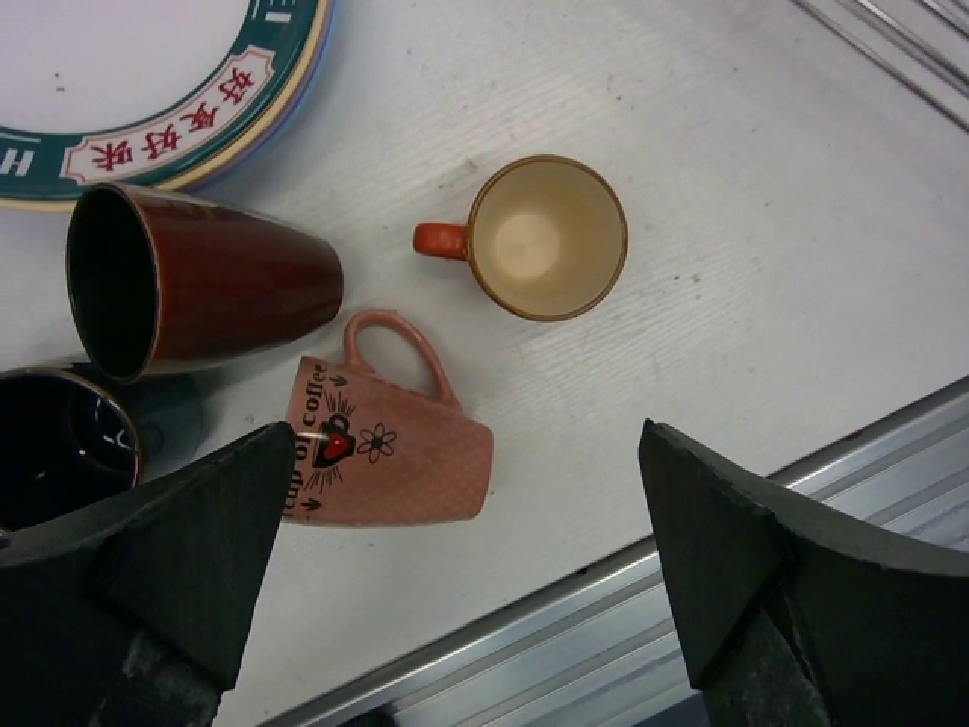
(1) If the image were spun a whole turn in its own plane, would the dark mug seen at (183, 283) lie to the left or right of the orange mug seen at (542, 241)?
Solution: left
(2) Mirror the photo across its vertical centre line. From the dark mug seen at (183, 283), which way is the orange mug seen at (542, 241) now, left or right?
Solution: left
